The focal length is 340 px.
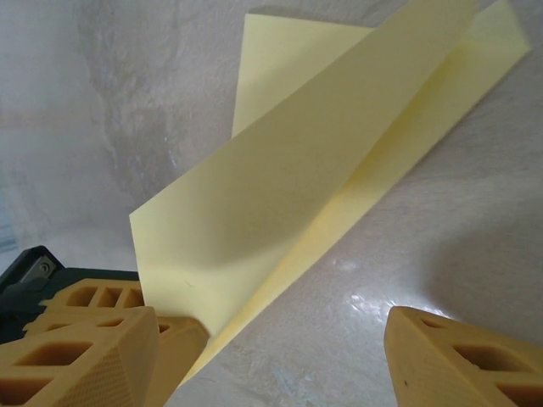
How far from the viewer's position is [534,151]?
0.07 meters

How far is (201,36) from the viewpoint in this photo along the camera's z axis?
13.6 cm

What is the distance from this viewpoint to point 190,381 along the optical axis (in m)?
0.23

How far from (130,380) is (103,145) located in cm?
18.9

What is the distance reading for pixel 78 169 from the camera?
0.27 m

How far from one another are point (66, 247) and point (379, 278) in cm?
35.9

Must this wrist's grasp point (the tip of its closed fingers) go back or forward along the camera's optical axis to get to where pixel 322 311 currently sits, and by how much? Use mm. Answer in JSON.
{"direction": "forward", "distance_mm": 35}

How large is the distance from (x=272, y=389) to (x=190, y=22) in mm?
173

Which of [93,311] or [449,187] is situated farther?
[93,311]

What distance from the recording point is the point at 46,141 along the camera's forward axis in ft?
1.03

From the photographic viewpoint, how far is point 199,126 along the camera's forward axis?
151 millimetres

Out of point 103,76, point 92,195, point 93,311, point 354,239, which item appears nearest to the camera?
point 354,239

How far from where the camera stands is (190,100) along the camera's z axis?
5.96 inches

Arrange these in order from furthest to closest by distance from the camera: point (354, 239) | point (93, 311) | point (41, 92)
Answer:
point (41, 92) → point (93, 311) → point (354, 239)

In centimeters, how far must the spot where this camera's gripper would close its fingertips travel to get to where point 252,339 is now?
8.0

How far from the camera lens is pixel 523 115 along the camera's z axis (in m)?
0.07

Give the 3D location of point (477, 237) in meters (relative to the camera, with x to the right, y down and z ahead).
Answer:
(0.054, 0.009, 0.086)

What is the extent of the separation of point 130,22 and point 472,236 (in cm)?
17.9

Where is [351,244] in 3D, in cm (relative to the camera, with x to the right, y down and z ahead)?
(2.8, 1.4, 11.2)

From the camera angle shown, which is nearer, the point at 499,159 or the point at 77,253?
the point at 499,159

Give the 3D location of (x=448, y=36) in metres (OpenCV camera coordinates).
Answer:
(0.039, -0.036, 0.073)

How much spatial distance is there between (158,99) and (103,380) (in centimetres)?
13.6

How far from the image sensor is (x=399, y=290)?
10.4cm

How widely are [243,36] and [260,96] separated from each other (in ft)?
0.07

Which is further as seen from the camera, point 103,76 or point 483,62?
point 103,76

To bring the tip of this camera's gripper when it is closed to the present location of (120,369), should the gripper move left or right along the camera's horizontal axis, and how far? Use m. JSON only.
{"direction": "left", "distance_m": 0.034}

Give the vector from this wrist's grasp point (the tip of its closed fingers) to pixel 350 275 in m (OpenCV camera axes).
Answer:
(0.027, -0.008, 0.021)
